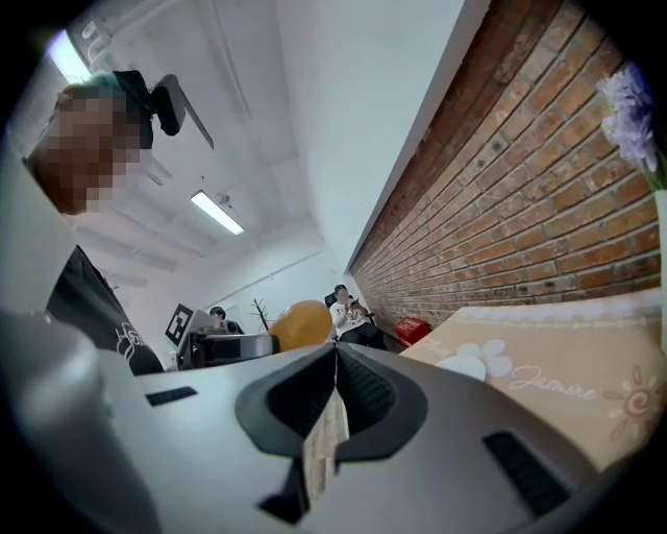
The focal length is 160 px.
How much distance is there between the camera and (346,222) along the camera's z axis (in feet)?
5.148

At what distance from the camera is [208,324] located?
188 mm

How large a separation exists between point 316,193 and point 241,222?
1.859 meters

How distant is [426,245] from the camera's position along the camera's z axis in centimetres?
83.7

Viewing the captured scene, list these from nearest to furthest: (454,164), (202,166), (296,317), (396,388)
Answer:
1. (396,388)
2. (296,317)
3. (454,164)
4. (202,166)

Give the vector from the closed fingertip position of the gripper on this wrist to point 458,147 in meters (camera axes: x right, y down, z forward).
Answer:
(0.448, -0.485, 0.294)

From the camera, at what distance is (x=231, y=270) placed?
340.3 cm

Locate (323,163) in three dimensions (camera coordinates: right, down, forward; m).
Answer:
(-0.117, -0.987, 1.338)

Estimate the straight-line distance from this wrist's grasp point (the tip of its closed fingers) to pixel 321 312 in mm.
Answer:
87

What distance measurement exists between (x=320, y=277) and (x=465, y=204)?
10.297ft

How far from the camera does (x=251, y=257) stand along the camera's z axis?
11.456 ft

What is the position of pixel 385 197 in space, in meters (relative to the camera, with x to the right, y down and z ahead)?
(0.293, -0.413, 0.871)

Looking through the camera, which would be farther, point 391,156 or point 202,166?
point 202,166

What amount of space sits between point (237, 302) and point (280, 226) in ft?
6.884

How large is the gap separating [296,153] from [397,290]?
234.8cm

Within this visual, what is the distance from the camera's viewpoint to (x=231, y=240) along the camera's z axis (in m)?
3.539

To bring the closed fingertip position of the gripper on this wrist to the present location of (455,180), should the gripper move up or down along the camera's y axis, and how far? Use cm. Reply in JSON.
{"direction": "up", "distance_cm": 39.3}

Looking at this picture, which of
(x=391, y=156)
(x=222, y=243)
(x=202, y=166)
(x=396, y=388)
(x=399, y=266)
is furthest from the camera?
(x=222, y=243)

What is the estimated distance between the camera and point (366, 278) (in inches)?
93.65

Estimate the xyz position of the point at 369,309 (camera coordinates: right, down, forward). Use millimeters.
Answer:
(686, 863, 3116)

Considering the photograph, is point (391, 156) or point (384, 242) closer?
point (391, 156)

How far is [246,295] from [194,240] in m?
1.737

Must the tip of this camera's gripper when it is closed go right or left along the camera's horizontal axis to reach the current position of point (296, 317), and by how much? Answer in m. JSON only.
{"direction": "left", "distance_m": 0.038}

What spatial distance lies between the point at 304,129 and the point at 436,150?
144.7cm

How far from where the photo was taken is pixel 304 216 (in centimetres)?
376.5

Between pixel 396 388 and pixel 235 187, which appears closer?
pixel 396 388

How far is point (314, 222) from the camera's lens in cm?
372.8
